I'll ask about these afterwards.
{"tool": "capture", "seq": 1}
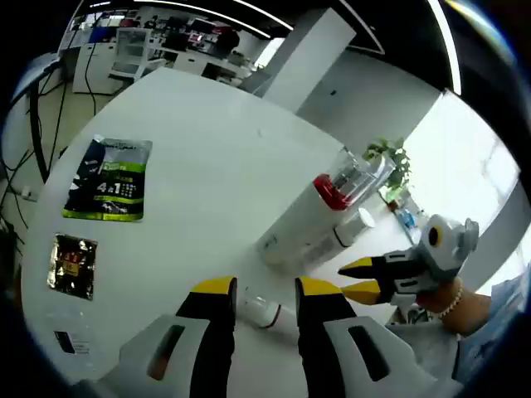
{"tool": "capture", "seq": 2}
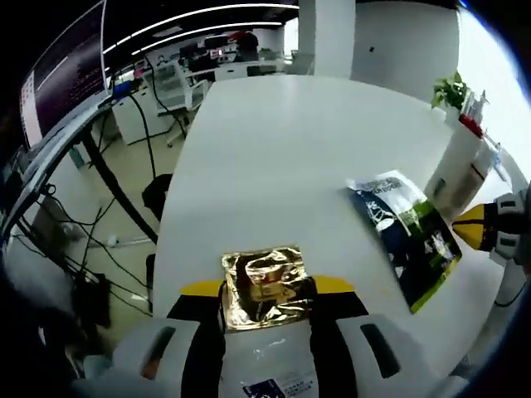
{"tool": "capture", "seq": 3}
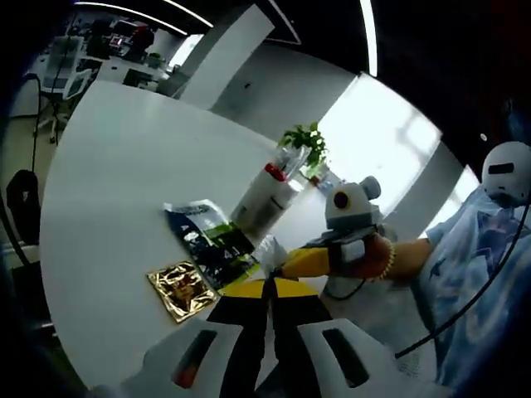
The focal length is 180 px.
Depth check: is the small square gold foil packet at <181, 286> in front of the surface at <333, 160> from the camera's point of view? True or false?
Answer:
true
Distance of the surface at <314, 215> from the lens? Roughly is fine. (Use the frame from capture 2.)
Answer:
Estimated at 161mm.
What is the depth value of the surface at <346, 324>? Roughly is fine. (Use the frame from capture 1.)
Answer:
I'd say 50mm.
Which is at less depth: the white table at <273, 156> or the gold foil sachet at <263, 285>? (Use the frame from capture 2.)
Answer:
The gold foil sachet is closer.
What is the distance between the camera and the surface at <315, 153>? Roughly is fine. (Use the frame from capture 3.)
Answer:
The depth is 1291mm.
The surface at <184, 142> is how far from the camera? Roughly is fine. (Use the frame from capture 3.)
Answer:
The surface at <184, 142> sits about 467mm away.
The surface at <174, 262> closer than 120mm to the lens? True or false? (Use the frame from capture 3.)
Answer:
false
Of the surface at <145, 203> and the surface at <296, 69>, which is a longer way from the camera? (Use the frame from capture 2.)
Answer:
Probably the surface at <296, 69>.
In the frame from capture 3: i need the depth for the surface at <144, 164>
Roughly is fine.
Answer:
The surface at <144, 164> sits about 273mm away.
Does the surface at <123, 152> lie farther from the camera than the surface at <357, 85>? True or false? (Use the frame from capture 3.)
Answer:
false
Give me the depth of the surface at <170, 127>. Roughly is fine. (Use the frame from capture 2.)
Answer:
Around 2113mm.
